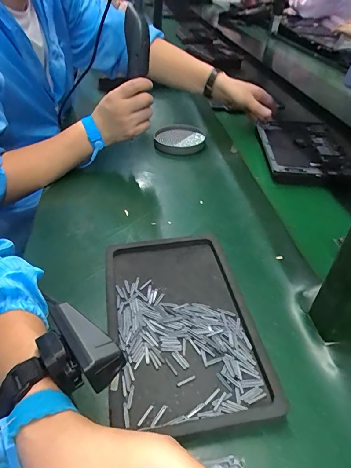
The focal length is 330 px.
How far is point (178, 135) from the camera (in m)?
0.733
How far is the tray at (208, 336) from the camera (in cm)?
37.7
